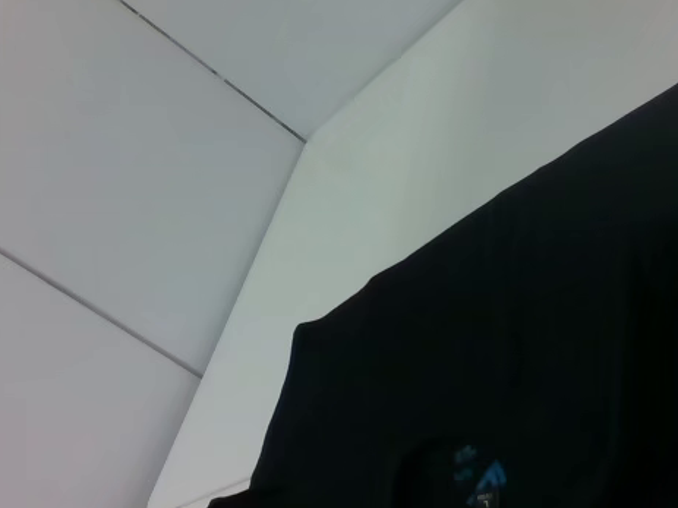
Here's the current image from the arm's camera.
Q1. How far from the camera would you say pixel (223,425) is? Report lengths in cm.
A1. The camera is 85 cm from pixel (223,425).

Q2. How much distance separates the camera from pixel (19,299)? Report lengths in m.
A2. That's 0.92 m.

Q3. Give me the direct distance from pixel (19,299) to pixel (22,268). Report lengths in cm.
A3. Roughly 3 cm in a straight line.

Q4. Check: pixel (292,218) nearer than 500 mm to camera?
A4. No

